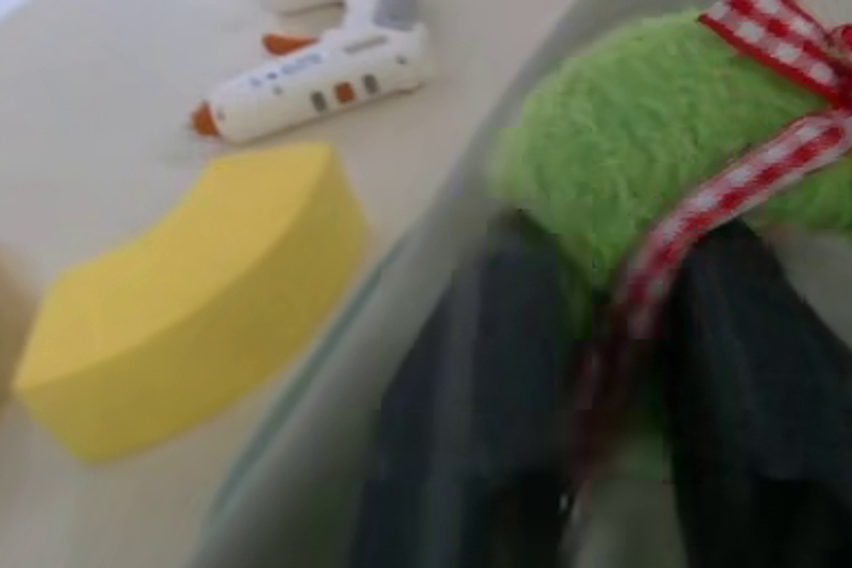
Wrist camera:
Is the curved yellow sponge @ (161, 329) nearer to the camera than the white glue gun, or the other way round? Tell me briefly.
Pretty sure it's the curved yellow sponge.

how long is the curved yellow sponge @ (161, 329) actually, not in the image
Tell me briefly.
Estimated 12.9 cm.

Is the curved yellow sponge @ (161, 329) more than 3 cm in width? Yes or no?
yes

